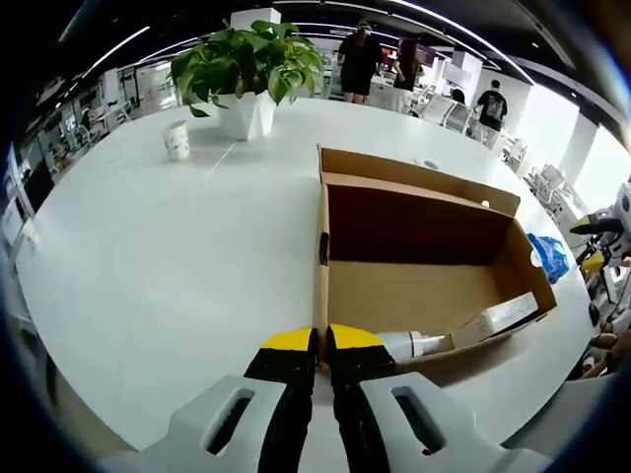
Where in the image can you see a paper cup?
(176, 139)

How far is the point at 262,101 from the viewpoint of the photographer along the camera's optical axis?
39.0cm

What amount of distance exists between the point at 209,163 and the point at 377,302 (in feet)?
1.34

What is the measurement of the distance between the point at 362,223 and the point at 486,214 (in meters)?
0.17

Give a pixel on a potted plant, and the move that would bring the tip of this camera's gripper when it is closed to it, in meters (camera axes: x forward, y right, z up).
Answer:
(246, 69), offset (0.170, -0.147, 0.377)

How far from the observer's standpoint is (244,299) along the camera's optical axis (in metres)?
0.20

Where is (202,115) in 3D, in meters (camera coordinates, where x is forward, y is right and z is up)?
(0.422, -0.322, 0.318)

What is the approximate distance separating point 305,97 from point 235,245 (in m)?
3.13

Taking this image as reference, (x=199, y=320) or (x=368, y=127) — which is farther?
(x=368, y=127)

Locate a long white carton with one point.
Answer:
[508,315]

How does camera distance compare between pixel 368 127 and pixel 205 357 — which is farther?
pixel 368 127

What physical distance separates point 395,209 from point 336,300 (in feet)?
0.37

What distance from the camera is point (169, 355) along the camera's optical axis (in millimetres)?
142

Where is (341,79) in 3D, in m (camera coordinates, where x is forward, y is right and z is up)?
(2.196, 0.252, 2.062)

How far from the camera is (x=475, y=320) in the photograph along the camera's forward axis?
0.15 meters

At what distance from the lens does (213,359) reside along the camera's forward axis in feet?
0.50

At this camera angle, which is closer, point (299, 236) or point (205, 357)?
point (205, 357)

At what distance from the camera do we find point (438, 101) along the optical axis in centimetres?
181.3

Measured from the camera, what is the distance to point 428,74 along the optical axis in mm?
2638

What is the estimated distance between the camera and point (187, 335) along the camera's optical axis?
0.16m

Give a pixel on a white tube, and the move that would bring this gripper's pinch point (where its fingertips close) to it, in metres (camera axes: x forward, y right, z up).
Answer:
(414, 344), offset (0.031, 0.085, -0.049)
